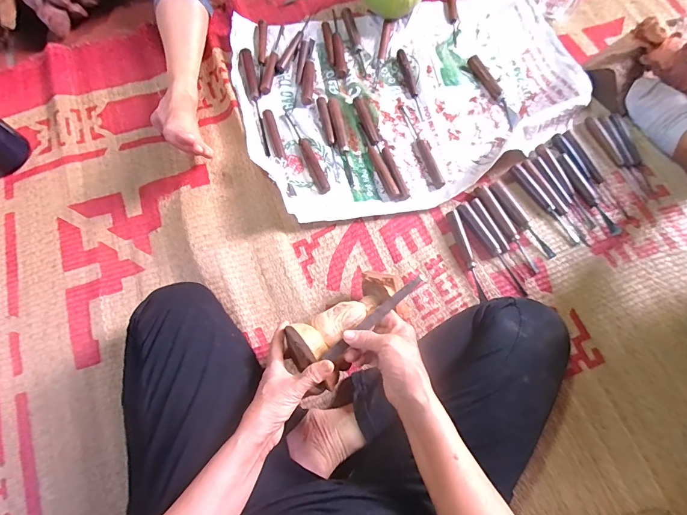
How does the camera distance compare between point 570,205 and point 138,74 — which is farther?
point 138,74

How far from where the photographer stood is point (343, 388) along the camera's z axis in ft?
1.900

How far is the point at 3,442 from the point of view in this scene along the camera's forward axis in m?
0.548

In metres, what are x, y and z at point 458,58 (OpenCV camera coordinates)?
(0.233, -0.403, 0.757)

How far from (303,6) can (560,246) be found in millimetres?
723

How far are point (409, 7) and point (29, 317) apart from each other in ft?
2.902

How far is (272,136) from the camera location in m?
0.711

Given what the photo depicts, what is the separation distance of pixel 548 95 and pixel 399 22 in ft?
1.108

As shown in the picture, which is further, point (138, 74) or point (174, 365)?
point (138, 74)

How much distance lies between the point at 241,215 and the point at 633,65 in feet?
2.501

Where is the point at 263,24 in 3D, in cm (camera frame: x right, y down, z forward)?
(-16.9, -48.9, 78.6)

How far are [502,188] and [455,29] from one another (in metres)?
0.373

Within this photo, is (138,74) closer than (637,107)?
No

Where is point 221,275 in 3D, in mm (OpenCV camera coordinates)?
(-202, 30, 621)

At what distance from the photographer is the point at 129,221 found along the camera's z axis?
2.192 ft

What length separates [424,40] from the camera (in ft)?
2.530

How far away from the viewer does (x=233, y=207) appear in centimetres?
66.5

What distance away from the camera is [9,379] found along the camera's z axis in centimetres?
57.4

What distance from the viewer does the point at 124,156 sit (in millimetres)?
717

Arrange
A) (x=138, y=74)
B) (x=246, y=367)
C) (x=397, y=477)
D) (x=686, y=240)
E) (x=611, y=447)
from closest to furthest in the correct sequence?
(x=397, y=477), (x=246, y=367), (x=611, y=447), (x=686, y=240), (x=138, y=74)

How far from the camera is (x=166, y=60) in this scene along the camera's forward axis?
730mm

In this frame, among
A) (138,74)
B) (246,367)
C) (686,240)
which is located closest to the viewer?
(246,367)

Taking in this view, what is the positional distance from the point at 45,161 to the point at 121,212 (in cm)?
18.2
